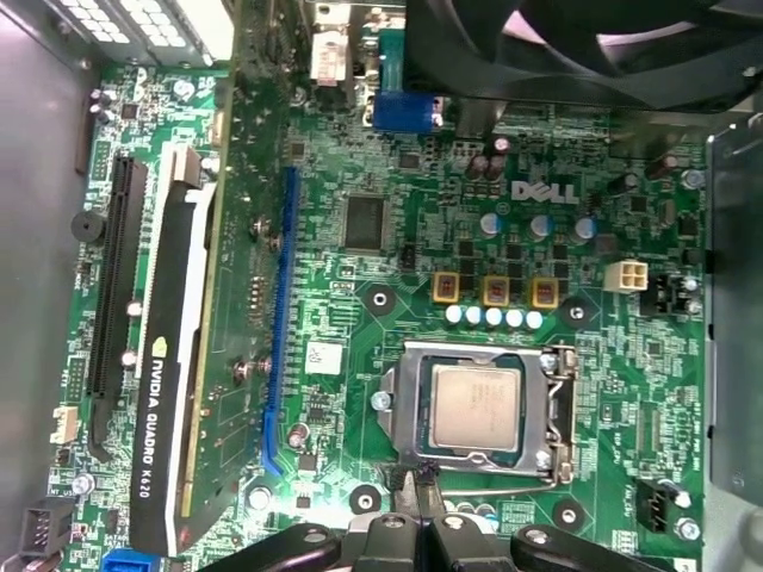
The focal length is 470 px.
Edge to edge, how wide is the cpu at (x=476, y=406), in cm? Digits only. 3.2
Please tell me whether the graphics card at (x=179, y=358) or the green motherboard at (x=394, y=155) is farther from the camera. green motherboard
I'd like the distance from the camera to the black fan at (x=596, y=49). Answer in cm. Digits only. 12.3
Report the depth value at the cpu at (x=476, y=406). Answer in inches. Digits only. 6.8
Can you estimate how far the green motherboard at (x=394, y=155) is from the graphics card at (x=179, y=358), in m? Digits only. 0.116
